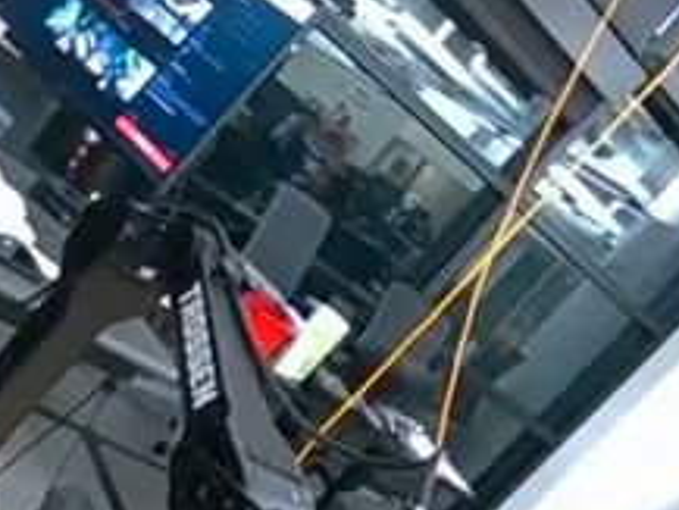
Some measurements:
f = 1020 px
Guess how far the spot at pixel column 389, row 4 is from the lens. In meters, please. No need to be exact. 4.17
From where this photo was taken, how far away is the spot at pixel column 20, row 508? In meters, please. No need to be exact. 2.83
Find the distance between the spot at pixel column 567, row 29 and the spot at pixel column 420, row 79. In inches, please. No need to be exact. 23
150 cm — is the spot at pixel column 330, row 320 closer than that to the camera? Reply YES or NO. NO
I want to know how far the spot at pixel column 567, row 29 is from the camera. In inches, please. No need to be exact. 172
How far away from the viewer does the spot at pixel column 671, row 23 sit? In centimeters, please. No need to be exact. 459
